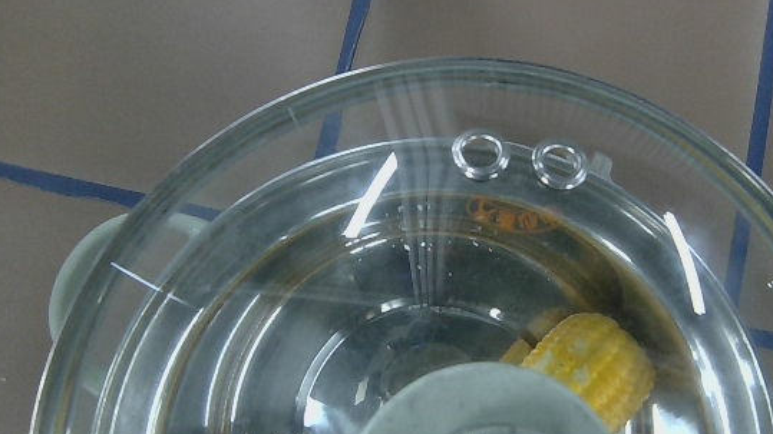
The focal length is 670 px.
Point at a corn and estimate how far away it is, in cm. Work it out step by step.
Position in the image: (594, 358)
Opposite edges: (551, 331), (644, 400)
Apparent size = sqrt((644 - 551)^2 + (400 - 331)^2) = 116 px
Physical size: about 3.9 cm
Distance from the camera = focal length * physical size / apparent size = 670 * 3.9 / 116 = 22.5 cm
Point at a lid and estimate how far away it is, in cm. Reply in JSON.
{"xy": [702, 287], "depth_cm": 20.9}
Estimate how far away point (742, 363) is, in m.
0.205
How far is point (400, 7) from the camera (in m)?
0.381
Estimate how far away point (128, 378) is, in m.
0.185
